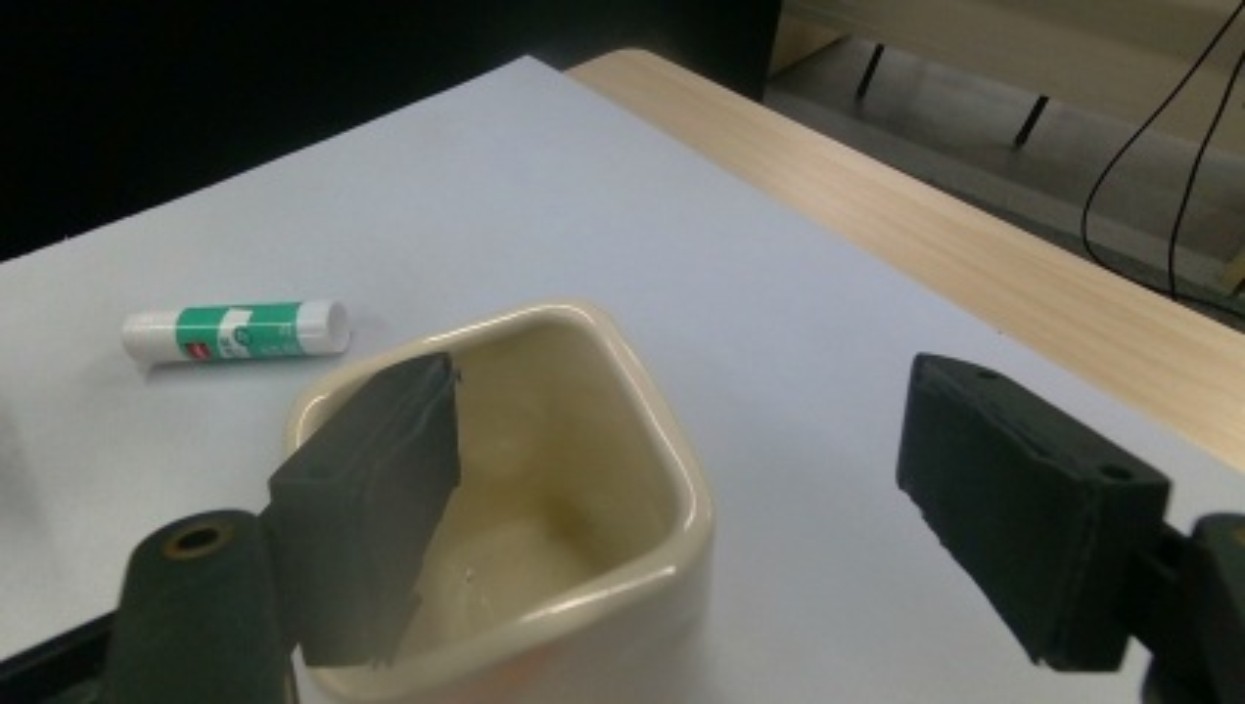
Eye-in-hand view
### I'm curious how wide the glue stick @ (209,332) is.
0.02m.

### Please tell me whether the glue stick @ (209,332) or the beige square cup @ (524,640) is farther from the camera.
The glue stick.

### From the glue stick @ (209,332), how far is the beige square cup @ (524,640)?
0.25m.

